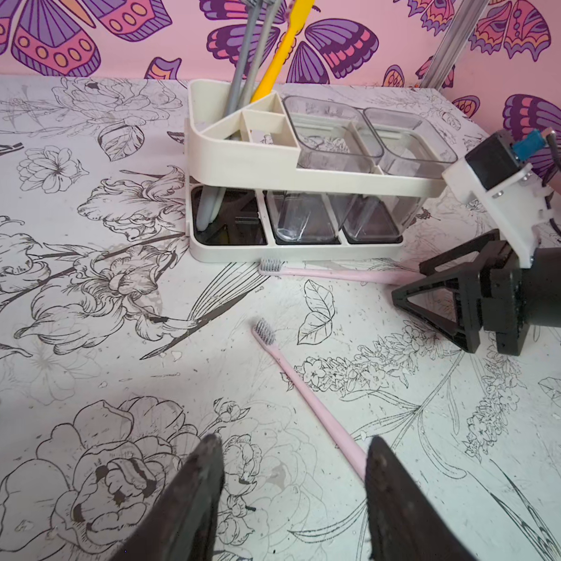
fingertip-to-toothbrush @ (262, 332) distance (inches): 5.9
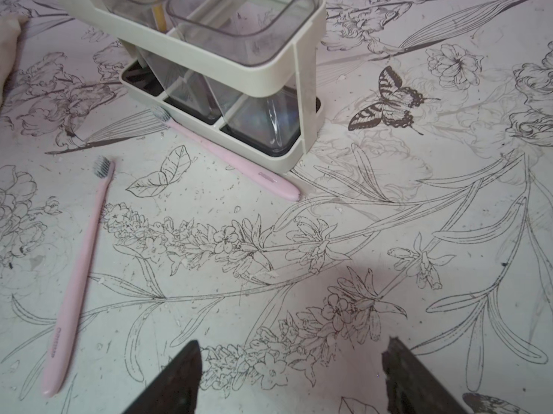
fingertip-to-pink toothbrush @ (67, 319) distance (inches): 7.6
